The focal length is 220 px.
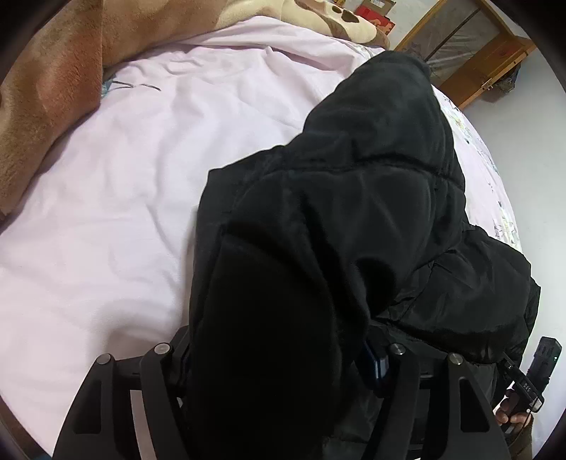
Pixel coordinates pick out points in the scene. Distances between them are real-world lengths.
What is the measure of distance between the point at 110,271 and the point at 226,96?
24.3cm

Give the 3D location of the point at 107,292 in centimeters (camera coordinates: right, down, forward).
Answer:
(-14.0, 3.7, 13.1)

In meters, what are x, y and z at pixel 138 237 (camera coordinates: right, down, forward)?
(-0.120, -0.008, 0.156)

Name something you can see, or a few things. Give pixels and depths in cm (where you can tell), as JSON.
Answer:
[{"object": "pink quilt", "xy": [142, 177], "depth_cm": 16.9}, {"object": "folded black puffer jacket", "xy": [354, 212]}]

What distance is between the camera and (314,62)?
0.297 metres

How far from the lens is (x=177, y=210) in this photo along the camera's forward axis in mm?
175

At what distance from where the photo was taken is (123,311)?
0.133m

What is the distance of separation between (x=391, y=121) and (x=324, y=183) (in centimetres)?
5.8

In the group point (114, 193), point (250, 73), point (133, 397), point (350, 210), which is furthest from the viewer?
point (250, 73)

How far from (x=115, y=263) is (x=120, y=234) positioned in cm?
2.6

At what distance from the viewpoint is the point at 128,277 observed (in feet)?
0.470

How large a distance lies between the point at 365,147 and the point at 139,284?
0.592ft

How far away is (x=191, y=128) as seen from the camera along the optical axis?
0.201 meters

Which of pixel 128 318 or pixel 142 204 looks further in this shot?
pixel 142 204

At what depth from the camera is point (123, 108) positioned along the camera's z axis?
7.04 inches

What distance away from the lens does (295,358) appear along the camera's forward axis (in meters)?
0.061

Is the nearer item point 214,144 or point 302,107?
point 214,144

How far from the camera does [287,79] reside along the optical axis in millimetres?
262
